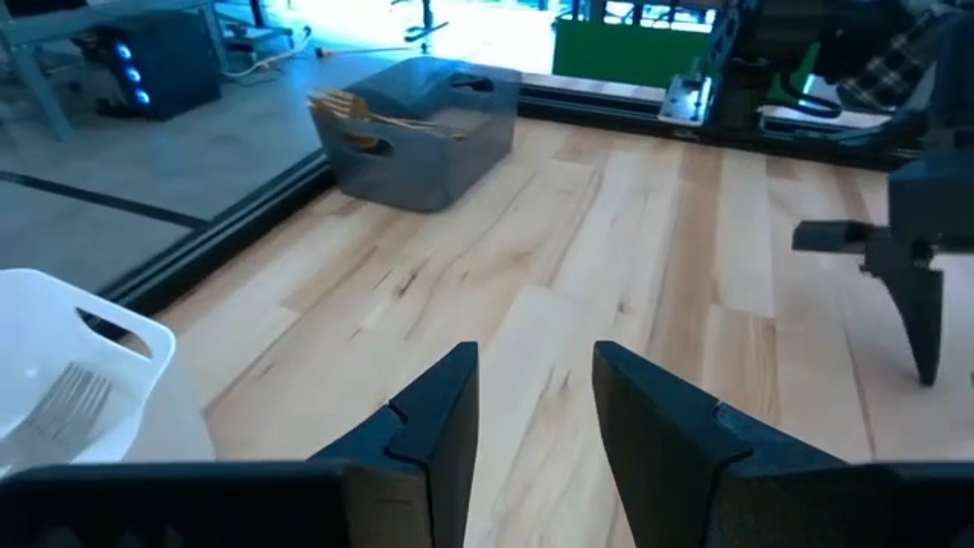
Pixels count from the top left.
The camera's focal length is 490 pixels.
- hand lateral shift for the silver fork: 24.3 cm to the left.
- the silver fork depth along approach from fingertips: 11.4 cm.
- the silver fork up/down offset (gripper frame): 11.1 cm down.
